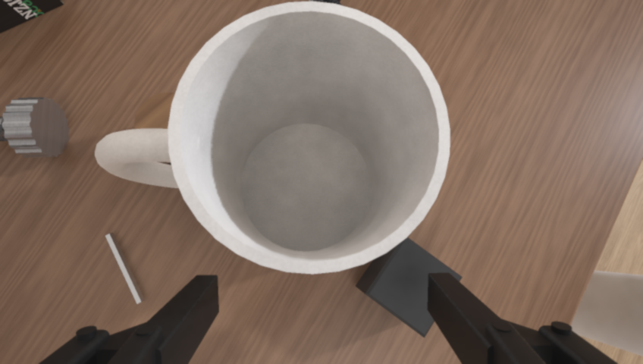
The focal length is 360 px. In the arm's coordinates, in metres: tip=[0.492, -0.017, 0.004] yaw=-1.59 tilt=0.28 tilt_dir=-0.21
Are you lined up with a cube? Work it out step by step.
Cube: at (404, 282)
Going straight down, the gripper lands at: (317, 281)
Offset right in the picture: about 0.036 m
Offset up in the picture: about 0.002 m
Picture right, in the arm's axes = (cos(yaw), sin(yaw)) = (cos(-1.59), sin(-1.59)) = (-0.019, -1.000)
Picture up, in the arm's axes = (-sin(yaw), cos(yaw)) = (1.000, -0.019)
Move = offset right * picture right + offset up * picture up = 0.036 * (-0.019, -1.000) + 0.002 * (1.000, -0.019) = (0.001, -0.036) m
Target = tip + move = (0.492, -0.017) + (0.001, -0.036) = (0.493, -0.053) m
Length of the move = sqrt(0.001^2 + (-0.036)^2) = 0.036 m
Lined up (within 0.02 m)? 0.036 >= 0.02, so no
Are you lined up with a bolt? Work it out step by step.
Bolt: at (34, 128)
Going straight down, the gripper lands at: (317, 281)
Offset right in the picture: about -0.129 m
Offset up in the picture: about 0.072 m
Picture right, in the arm's axes = (cos(yaw), sin(yaw)) = (cos(-1.59), sin(-1.59)) = (-0.019, -1.000)
Picture up, in the arm's axes = (-sin(yaw), cos(yaw)) = (1.000, -0.019)
Move = offset right * picture right + offset up * picture up = -0.129 * (-0.019, -1.000) + 0.072 * (1.000, -0.019) = (0.074, 0.128) m
Target = tip + move = (0.492, -0.017) + (0.074, 0.128) = (0.566, 0.111) m
Length of the move = sqrt(0.074^2 + 0.128^2) = 0.148 m
Lined up (within 0.02 m)? 0.148 >= 0.02, so no
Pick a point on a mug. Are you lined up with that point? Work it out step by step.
Mug: at (299, 138)
Going straight down, the gripper lands at: (317, 281)
Offset right in the picture: about -0.009 m
Offset up in the picture: about 0.074 m
Picture right, in the arm's axes = (cos(yaw), sin(yaw)) = (cos(-1.59), sin(-1.59)) = (-0.019, -1.000)
Picture up, in the arm's axes = (-sin(yaw), cos(yaw)) = (1.000, -0.019)
Move = offset right * picture right + offset up * picture up = -0.009 * (-0.019, -1.000) + 0.074 * (1.000, -0.019) = (0.074, 0.008) m
Target = tip + move = (0.492, -0.017) + (0.074, 0.008) = (0.566, -0.009) m
Length of the move = sqrt(0.074^2 + 0.008^2) = 0.074 m
Lined up (within 0.02 m)? 0.074 >= 0.02, so no
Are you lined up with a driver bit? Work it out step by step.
Driver bit: at (125, 268)
Going straight down, the gripper lands at: (317, 281)
Offset right in the picture: about -0.094 m
Offset up in the picture: about 0.007 m
Picture right, in the arm's axes = (cos(yaw), sin(yaw)) = (cos(-1.59), sin(-1.59)) = (-0.019, -1.000)
Picture up, in the arm's axes = (-sin(yaw), cos(yaw)) = (1.000, -0.019)
Move = offset right * picture right + offset up * picture up = -0.094 * (-0.019, -1.000) + 0.007 * (1.000, -0.019) = (0.009, 0.094) m
Target = tip + move = (0.492, -0.017) + (0.009, 0.094) = (0.501, 0.077) m
Length of the move = sqrt(0.009^2 + 0.094^2) = 0.094 m
Lined up (within 0.02 m)? 0.094 >= 0.02, so no
